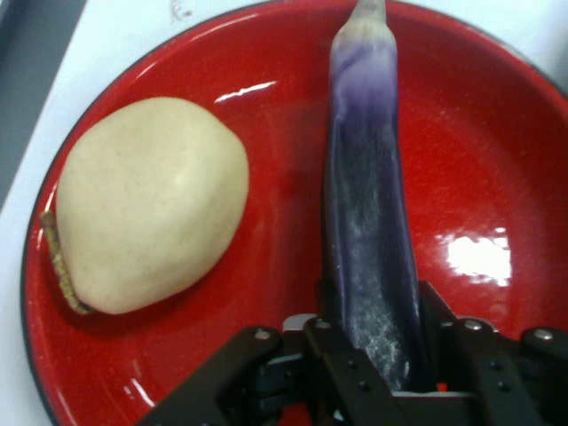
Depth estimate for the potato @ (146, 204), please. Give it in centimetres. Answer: 19.5 centimetres
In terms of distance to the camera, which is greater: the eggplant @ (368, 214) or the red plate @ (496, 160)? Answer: The red plate
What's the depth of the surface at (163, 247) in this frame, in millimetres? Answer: 200 millimetres
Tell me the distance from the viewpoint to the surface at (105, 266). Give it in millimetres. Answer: 200 millimetres
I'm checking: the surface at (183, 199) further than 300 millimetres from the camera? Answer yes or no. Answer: No
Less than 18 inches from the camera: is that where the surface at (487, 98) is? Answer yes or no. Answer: Yes
